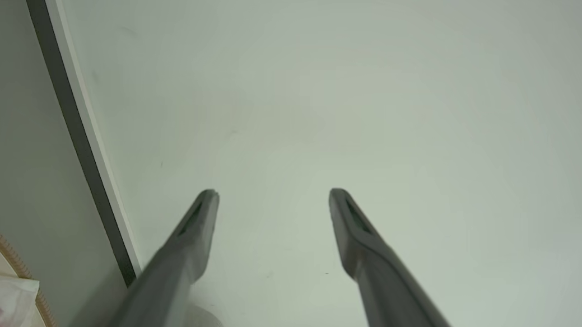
(1) Find the distance between the point at column 352, row 294 and the camera.
Solution: I'd estimate 78.6 cm.
(2) How far back from the lens is the point at column 194, row 55?
Solution: About 51.9 cm from the camera.
(3) Of the point at column 485, row 313 and the point at column 209, row 163, which one is farther from the camera?
Solution: The point at column 485, row 313 is further away.
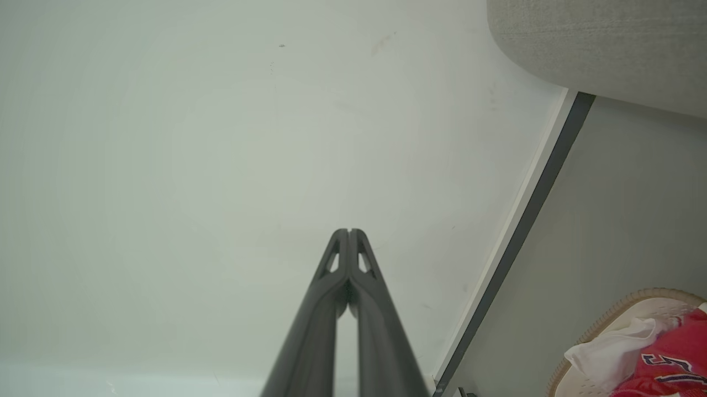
(4) Find the distance between the point at column 605, row 361 and the camera.
Solution: I'd estimate 34.8 cm.
(5) How far back from the lens is the point at column 180, row 171?
Solution: About 54.6 cm from the camera.
(6) Of the point at column 273, row 350 and the point at column 570, row 184, which one is farther from the camera?
Solution: The point at column 273, row 350 is further away.
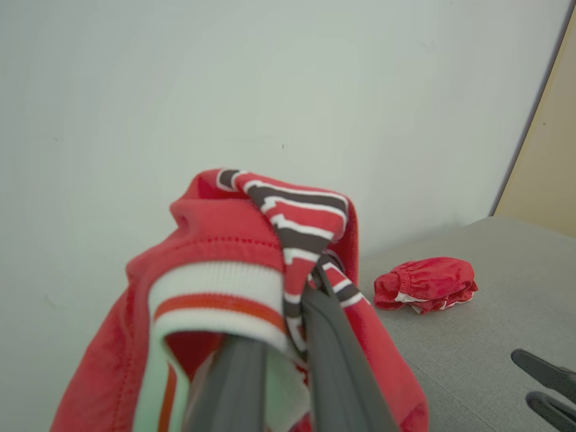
(7) Find the distance between the point at column 12, row 405 and the camera.
Solution: I'd estimate 42.5 cm.
(8) How far back from the lens is the point at column 524, row 129?
Solution: About 141.1 cm from the camera.
(9) Of the point at column 573, row 68 and the point at column 144, row 24, which one is farther from the camera?
Solution: The point at column 573, row 68 is further away.
